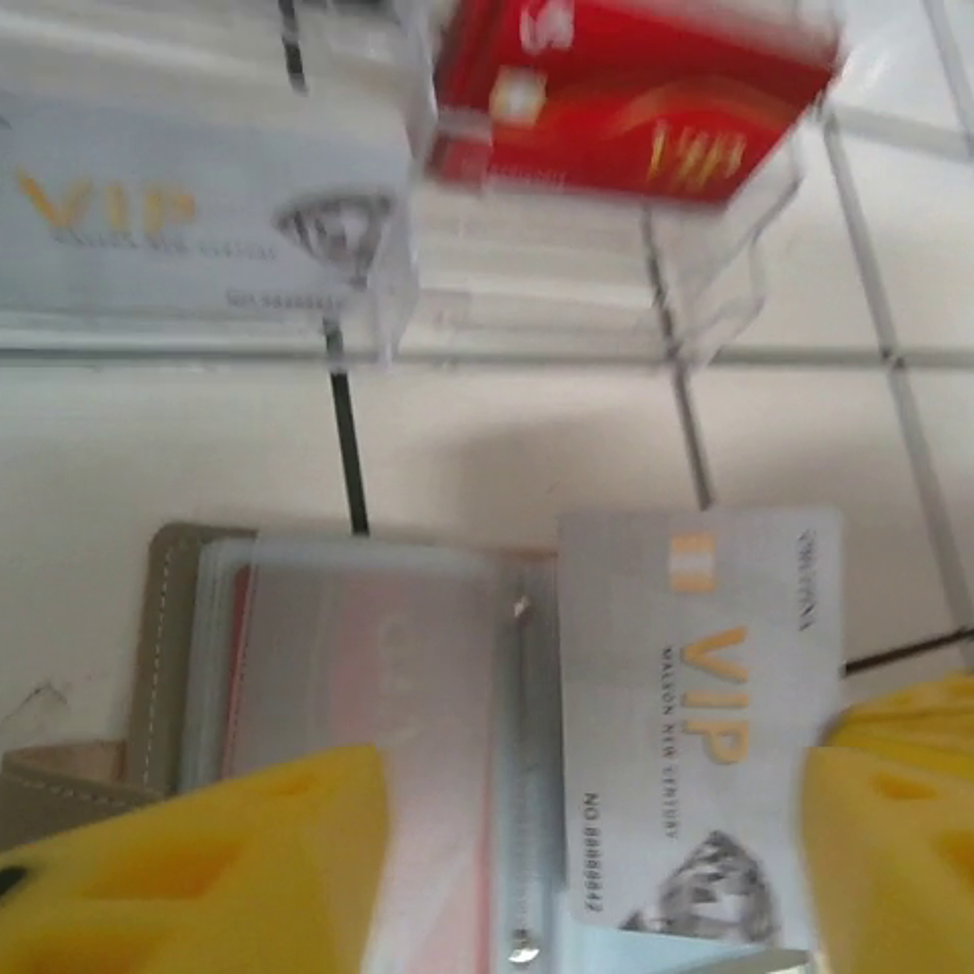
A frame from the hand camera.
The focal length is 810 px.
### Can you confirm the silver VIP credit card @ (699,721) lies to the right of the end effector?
Yep.

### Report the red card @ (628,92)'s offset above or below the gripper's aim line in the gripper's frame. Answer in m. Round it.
Up 0.07 metres.

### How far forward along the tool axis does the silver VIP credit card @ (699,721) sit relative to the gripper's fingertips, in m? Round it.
About 0.05 metres.

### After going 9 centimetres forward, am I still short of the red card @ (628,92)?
Yep.

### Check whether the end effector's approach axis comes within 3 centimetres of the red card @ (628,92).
Nope.

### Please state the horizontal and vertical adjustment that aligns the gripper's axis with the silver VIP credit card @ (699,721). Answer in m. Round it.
Right 0.02 metres, down 0.04 metres.

